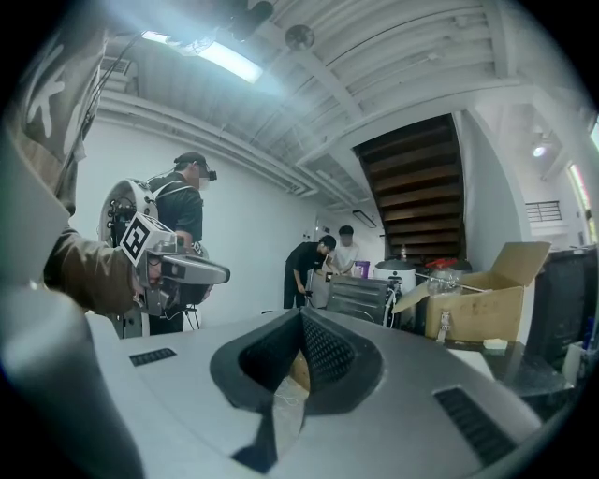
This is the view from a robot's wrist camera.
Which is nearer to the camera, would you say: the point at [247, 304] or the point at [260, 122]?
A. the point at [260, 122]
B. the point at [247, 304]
A
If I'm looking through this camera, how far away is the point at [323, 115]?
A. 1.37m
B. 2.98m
A
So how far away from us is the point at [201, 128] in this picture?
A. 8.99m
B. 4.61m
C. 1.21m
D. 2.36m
C
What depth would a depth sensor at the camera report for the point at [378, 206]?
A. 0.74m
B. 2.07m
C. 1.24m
B
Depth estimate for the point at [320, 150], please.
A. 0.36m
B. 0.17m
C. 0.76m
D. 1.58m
D
